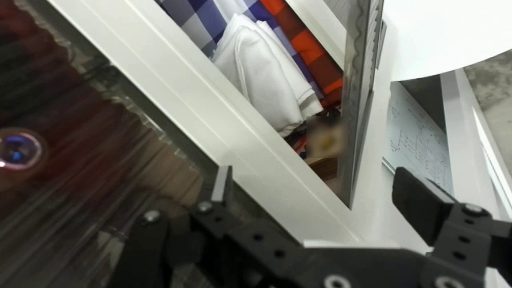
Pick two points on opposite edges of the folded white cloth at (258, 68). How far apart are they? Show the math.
True span ≈ 16.5 cm
Edge pixels: (227, 25), (299, 123)
Apparent span = √((299 − 227)² + (123 − 25)²) = 122 px
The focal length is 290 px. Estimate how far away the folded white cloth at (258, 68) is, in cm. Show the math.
Depth = focal length × true span ÷ apparent span = 290 × 16.5 ÷ 122 = 39.2 cm
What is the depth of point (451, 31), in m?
0.586
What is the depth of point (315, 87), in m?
0.410
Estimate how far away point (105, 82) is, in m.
0.157
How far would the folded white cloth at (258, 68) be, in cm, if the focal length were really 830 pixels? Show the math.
Depth = focal length × true span ÷ apparent span = 830 × 16.5 ÷ 122 = 112.3 cm
